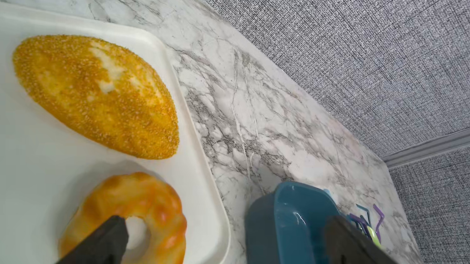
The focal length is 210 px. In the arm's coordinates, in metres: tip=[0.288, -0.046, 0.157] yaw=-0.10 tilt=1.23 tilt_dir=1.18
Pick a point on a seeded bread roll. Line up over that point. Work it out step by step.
Seeded bread roll: pixel (98, 97)
Going straight down, the gripper lands at: (120, 252)
Error right in the image ≈ -0.064 m
Error up in the image ≈ 0.103 m
Image right, in the arm's axes = (cos(yaw), sin(yaw)) = (cos(-0.10), sin(-0.10)) = (0.995, -0.100)
Image up, in the arm's axes = (-sin(yaw), cos(yaw)) = (0.100, 0.995)
Move = error right * image right + error up * image up = -0.064 * (0.995, -0.100) + 0.103 * (0.100, 0.995) = (-0.053, 0.109) m
New position = tip + move = (0.288, -0.046) + (-0.053, 0.109) = (0.235, 0.063) m
Length of the move = sqrt((-0.053)^2 + 0.109^2) = 0.121 m
Lined up before moving (within 0.02 m)? 0.121 >= 0.02, so no
